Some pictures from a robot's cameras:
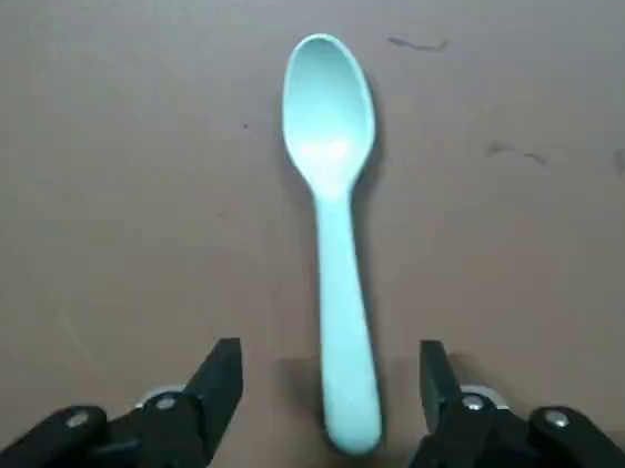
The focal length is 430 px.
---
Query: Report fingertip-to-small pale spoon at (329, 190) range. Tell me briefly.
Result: My estimate: 2.3 inches.
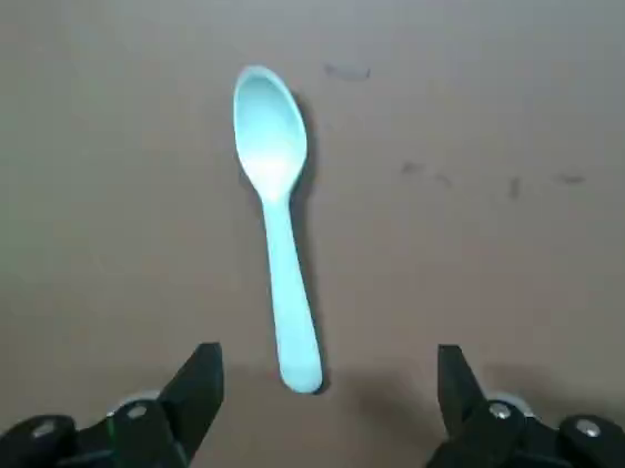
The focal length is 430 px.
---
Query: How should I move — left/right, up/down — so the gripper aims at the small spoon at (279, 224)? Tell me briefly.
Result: The move is 1.0 inches left and 1.6 inches up.
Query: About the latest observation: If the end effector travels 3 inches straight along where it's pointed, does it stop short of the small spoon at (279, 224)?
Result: No.
